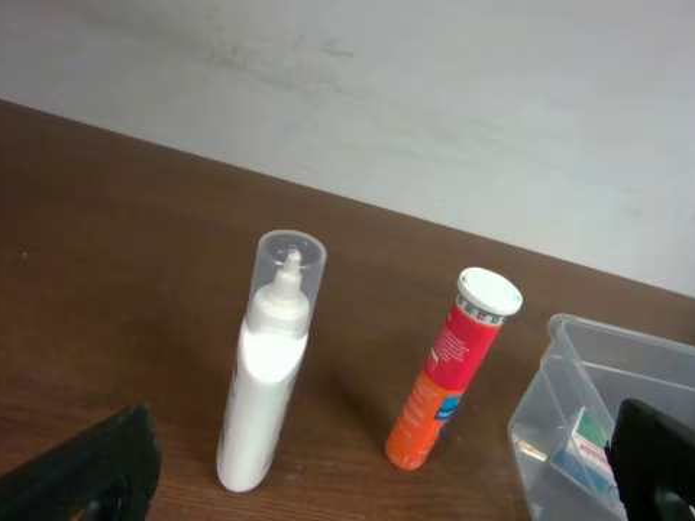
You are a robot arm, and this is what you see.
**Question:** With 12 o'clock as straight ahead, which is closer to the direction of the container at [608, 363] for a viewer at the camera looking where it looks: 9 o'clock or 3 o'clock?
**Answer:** 3 o'clock

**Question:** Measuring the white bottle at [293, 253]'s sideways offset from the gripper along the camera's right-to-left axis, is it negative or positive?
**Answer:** positive

